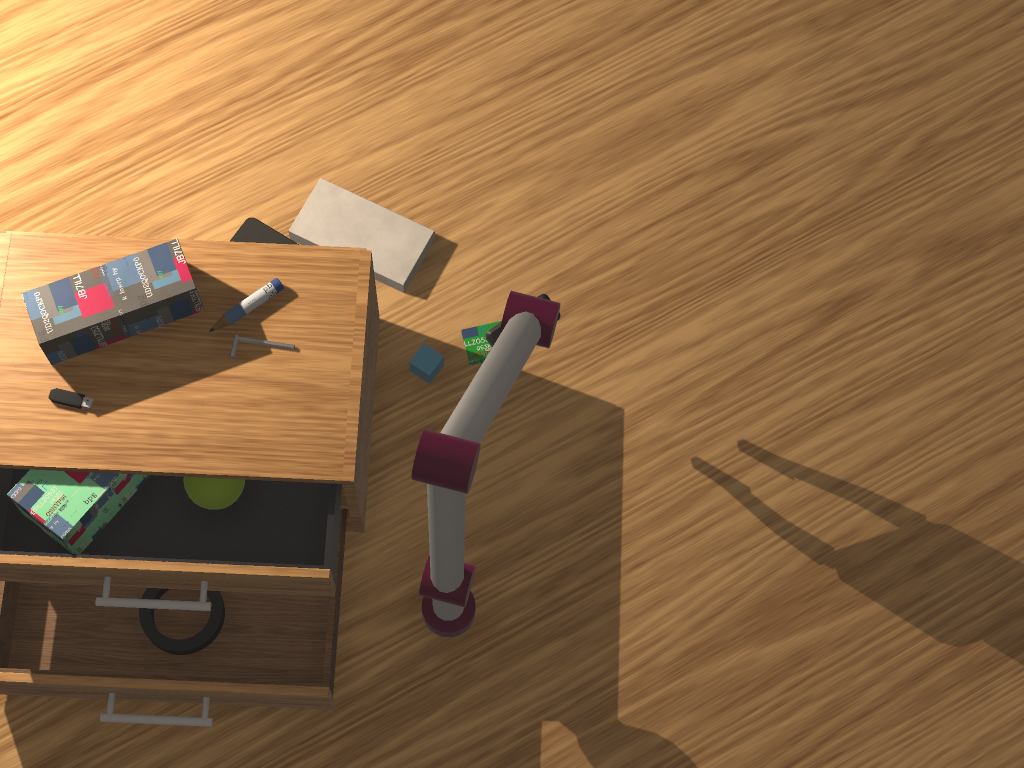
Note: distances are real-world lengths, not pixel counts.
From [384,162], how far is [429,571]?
2.224 ft

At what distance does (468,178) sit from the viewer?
2.551m

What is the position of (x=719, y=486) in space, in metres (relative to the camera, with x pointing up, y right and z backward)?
(-0.137, 0.277, -2.398)

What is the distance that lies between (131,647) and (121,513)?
0.180 m

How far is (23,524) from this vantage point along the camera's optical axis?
2233mm

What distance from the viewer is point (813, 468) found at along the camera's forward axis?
7.908 ft

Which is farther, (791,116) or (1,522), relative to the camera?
(791,116)

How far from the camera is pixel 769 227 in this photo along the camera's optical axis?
253.4cm

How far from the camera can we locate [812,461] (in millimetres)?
2414

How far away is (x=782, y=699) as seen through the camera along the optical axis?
7.547 feet

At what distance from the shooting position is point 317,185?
251.0cm

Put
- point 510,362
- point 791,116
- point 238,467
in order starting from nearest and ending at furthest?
point 510,362 < point 238,467 < point 791,116

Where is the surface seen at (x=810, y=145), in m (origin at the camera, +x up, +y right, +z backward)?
(0.343, 0.429, -2.581)

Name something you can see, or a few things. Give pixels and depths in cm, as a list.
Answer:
- box (112,302): 215.5 cm
- block (426,363): 241.5 cm

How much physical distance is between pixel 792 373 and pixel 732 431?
0.121 metres

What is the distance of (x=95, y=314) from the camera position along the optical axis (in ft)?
7.052

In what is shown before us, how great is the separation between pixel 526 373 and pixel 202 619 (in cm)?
54.3

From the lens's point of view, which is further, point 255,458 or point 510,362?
point 255,458
